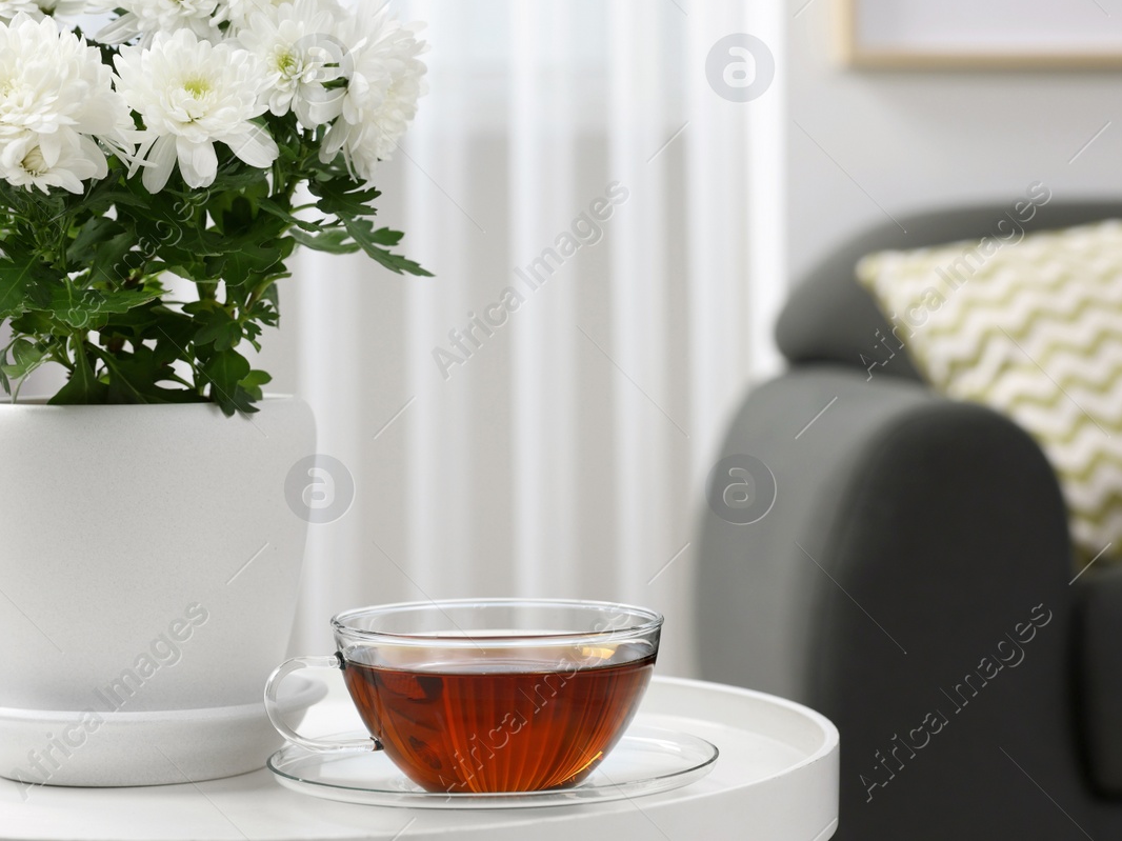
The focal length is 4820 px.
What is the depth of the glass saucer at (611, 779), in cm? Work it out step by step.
Opposite edges: (278, 779), (717, 760)
Physical span ≈ 14.8 cm
Span in the image = √((717 − 278)² + (779 − 760)²) = 439 px
Depth = focal length × physical span ÷ span in the image = 4820 × 14.8 ÷ 439 = 162.5 cm
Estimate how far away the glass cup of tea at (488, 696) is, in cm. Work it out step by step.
Opposite edges: (265, 694), (642, 694)
Physical span ≈ 12.5 cm
Span in the image = 642 − 265 = 377 px
Depth = focal length × physical span ÷ span in the image = 4820 × 12.5 ÷ 377 = 159.8 cm
